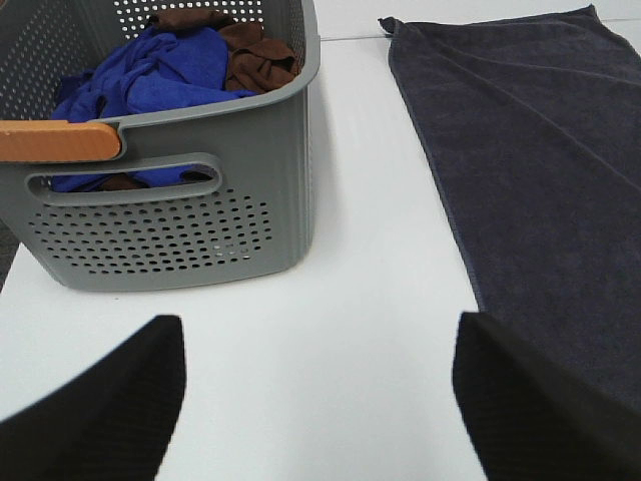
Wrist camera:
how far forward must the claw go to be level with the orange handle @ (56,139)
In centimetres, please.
16.0 cm
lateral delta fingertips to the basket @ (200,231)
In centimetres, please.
left 8.2 cm
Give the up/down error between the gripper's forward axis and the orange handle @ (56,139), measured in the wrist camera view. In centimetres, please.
up 1.8 cm
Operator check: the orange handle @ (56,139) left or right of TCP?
left
